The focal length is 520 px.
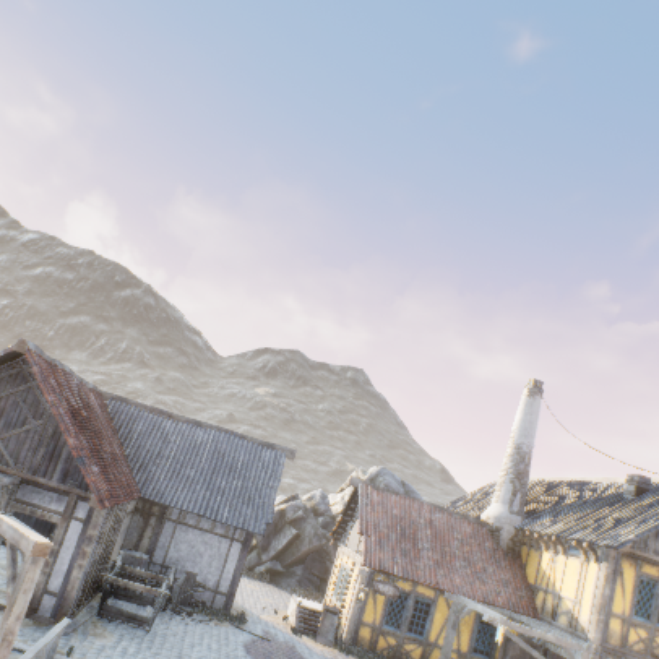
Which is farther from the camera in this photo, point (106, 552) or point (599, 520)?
point (599, 520)

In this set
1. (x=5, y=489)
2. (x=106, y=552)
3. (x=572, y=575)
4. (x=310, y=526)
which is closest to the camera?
(x=5, y=489)

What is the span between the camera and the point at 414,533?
19552 millimetres

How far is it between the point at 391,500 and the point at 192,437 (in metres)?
8.30

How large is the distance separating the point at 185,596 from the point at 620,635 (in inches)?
531

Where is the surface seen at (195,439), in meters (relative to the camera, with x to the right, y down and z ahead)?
(-5.02, 4.19, 18.45)

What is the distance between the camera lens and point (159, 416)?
18822 millimetres

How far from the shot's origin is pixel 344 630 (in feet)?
56.5

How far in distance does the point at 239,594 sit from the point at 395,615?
6.39 meters

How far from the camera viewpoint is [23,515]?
15.9m

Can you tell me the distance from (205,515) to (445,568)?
910 cm

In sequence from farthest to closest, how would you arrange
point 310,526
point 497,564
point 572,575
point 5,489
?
point 310,526, point 497,564, point 572,575, point 5,489

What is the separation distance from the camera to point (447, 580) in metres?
18.2

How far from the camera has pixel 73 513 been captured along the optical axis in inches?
447

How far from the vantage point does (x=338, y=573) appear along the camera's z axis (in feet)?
66.6

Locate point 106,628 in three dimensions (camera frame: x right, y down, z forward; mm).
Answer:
(-5523, 7477, 11483)

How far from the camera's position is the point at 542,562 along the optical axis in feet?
63.1

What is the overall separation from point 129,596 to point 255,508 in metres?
4.87

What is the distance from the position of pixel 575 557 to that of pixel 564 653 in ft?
10.0

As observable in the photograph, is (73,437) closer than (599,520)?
Yes

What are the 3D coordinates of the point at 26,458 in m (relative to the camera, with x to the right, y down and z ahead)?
(-7.19, 3.11, 11.24)

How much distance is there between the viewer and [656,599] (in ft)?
54.1

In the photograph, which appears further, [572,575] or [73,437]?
[572,575]
